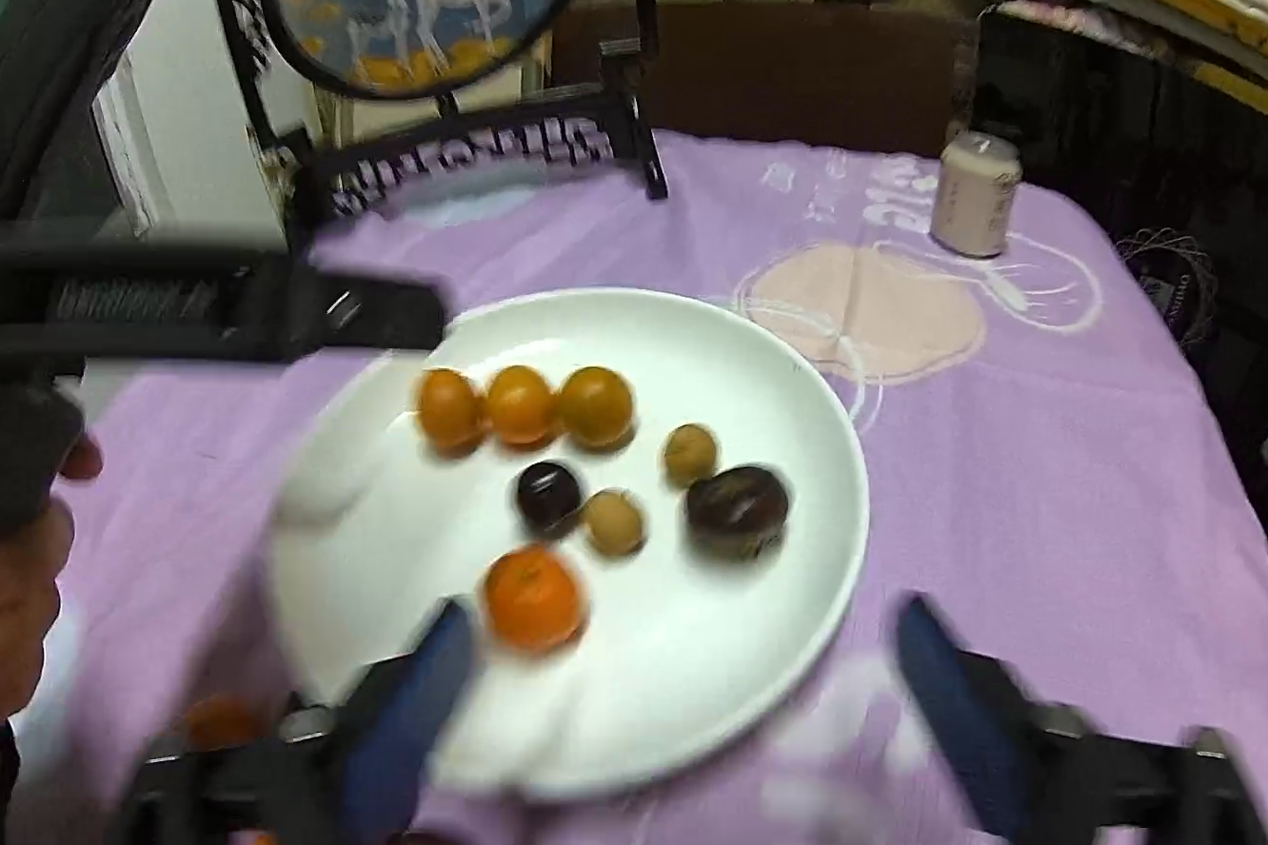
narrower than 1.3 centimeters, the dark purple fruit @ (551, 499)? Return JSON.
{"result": false}
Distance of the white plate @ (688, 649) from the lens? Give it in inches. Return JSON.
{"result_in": 8.0}
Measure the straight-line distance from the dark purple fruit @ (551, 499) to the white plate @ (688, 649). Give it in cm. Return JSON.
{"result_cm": 7.9}
